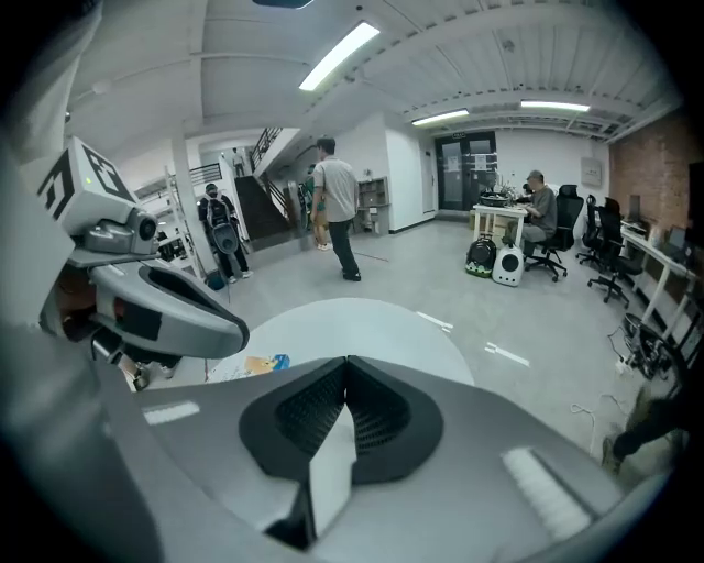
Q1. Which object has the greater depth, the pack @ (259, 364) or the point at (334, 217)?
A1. the point at (334, 217)

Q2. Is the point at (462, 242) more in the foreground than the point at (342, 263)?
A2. no

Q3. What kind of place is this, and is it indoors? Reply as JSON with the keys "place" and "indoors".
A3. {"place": "office or workshop", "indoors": true}

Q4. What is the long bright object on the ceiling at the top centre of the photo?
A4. A ceiling light

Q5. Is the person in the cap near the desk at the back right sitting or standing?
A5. The person is sitting on a chair.

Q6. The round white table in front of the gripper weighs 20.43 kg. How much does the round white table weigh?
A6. 20.43 kg

